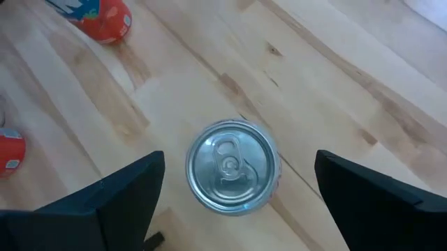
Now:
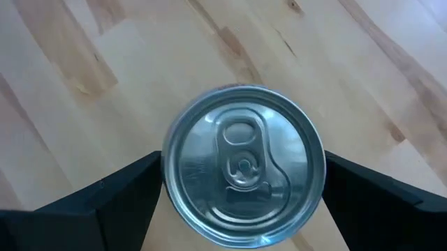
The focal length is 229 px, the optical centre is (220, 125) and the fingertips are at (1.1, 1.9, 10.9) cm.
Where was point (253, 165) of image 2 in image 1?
[235, 165]
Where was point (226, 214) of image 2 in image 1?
[222, 194]
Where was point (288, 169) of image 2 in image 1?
[255, 166]
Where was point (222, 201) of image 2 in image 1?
[219, 187]
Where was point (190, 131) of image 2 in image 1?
[198, 150]
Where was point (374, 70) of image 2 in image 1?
[342, 90]
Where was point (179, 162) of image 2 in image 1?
[194, 168]
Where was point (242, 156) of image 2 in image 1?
[228, 160]
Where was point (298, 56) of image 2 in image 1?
[282, 88]
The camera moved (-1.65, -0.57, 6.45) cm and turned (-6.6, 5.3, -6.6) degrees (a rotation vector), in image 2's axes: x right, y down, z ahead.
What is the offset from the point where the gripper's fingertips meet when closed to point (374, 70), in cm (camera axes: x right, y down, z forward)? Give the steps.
Same point in image 1: (342, 90)
Lens distortion: small
Corrected for the turn = (342, 90) rotated by (6.6, -5.3, 6.6) degrees = (323, 78)
Disparity in x = 323 − 374 = -51 px
Pixels from centre = 323 − 220 = 103 px
Depth = (focal length × move right − pixels from centre × move ahead) / disparity = (229 × (-1.65) − 103 × 6.45) / (-51) = (-377.85 − 664.35) / (-51) = -1042.2 / (-51) = 20.4 cm
Right of the camera = (x − centre x) × depth / focal length = (374 − 220) × 20.4 / 229 = 13.7 cm
Down from the camera = (y − centre y) × depth / focal length = (70 − 125) × 20.4 / 229 = -4.9 cm
From the fingertips = (right, down, depth) − fingertips = (13.7, -4.9, 20.4) − (1.1, 1.9, 10.9) = (12.6, -6.8, 9.5) cm
Between the fingers? no
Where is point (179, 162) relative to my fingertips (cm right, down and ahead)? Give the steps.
Same point in image 1: (194, 168)
Lens distortion: small
Corrected for the turn = (194, 168) rotated by (6.6, -5.3, 6.6) degrees = (170, 137)
Disparity in y = 137 − 162 = -25 px
Pixels from centre = 137 − 125 = 12 px
Depth = (focal length × move down − pixels from centre × move ahead) / disparity = (229 × (-0.57) − 12 × 6.45) / (-25) = (-130.53 − 77.4) / (-25) = -207.93 / (-25) = 8.3 cm
Right of the camera = (x − centre x) × depth / focal length = (179 − 220) × 8.3 / 229 = -1.5 cm
Down from the camera = (y − centre y) × depth / focal length = (162 − 125) × 8.3 / 229 = 1.3 cm
From the fingertips = (right, down, depth) − fingertips = (-1.5, 1.3, 8.3) − (1.1, 1.9, 10.9) = (-2.6, -0.6, -2.6) cm
Between the fingers? maybe
